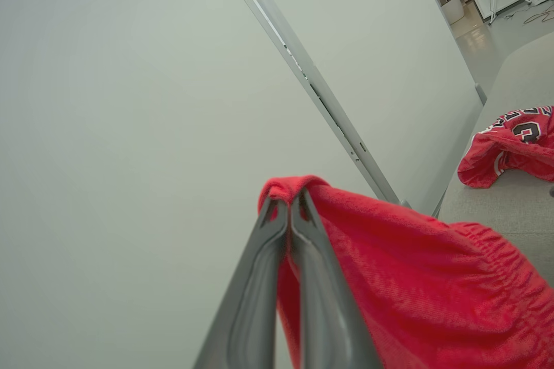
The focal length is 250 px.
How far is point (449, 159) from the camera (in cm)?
108.3
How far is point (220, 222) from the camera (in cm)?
54.8
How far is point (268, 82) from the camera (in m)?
0.645
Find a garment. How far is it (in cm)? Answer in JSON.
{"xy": [532, 136], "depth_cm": 43.4}
